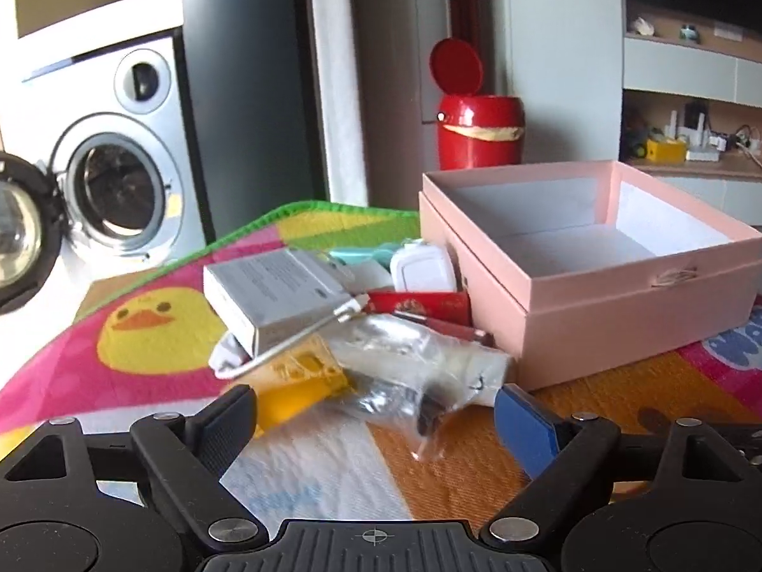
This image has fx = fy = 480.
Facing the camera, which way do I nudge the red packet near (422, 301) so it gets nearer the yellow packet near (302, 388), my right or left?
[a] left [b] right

b

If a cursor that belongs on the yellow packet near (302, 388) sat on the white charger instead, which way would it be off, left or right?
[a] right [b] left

a

